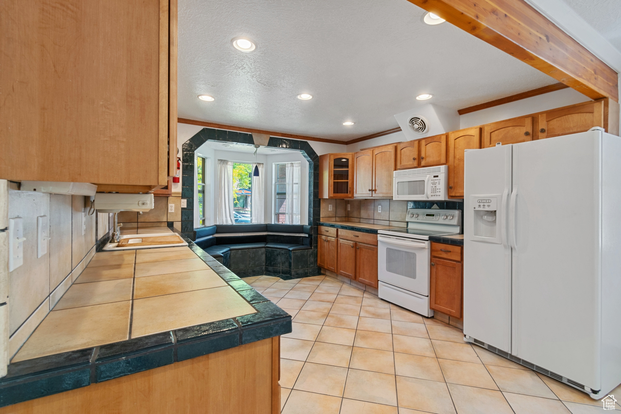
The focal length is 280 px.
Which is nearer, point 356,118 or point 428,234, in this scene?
point 428,234

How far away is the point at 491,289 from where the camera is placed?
2219 millimetres

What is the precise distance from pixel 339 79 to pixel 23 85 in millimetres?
2225

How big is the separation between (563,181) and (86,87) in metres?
2.47

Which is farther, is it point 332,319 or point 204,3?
point 332,319

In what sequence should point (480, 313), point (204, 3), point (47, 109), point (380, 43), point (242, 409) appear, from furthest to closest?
point (480, 313)
point (380, 43)
point (204, 3)
point (242, 409)
point (47, 109)

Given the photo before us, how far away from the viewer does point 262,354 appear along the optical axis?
2.58 ft

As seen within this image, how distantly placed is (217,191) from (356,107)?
10.4 ft

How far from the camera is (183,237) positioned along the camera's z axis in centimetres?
259

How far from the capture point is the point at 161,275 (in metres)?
1.24

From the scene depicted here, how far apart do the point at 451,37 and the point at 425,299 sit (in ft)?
7.61

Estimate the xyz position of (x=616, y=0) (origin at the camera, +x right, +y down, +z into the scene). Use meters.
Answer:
(1.67, -1.12, 1.55)

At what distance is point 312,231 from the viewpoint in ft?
15.4

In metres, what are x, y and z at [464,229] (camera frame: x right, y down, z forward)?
(1.32, 0.19, 2.44)

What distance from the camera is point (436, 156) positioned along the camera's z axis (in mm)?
3131

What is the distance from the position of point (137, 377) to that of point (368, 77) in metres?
2.46

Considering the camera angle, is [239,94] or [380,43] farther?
[239,94]

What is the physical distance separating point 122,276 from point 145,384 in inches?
28.5

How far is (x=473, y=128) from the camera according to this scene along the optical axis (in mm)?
2791

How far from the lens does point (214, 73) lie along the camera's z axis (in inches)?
92.8

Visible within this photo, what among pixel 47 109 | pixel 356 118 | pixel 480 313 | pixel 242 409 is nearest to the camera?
pixel 47 109

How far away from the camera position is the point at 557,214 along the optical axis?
188 centimetres

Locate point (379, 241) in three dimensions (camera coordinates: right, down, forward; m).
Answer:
(0.84, 0.43, 3.47)
